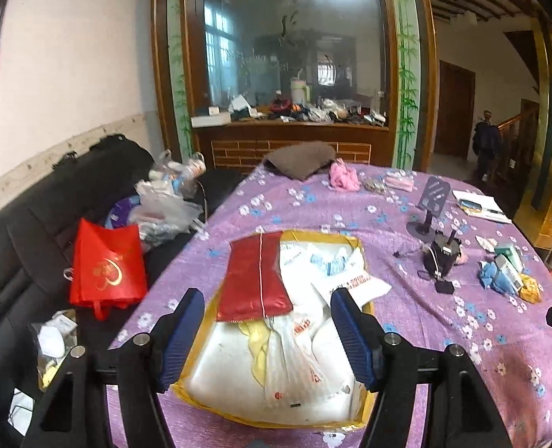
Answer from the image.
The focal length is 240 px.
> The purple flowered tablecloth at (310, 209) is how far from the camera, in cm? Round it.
53 cm
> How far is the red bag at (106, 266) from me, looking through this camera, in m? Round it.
0.60 m
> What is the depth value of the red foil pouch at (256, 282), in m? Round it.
0.26 m
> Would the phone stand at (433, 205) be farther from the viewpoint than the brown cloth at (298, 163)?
Nope
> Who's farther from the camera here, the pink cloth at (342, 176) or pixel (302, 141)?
Pixel (302, 141)
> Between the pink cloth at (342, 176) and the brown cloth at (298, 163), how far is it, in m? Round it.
0.13 m
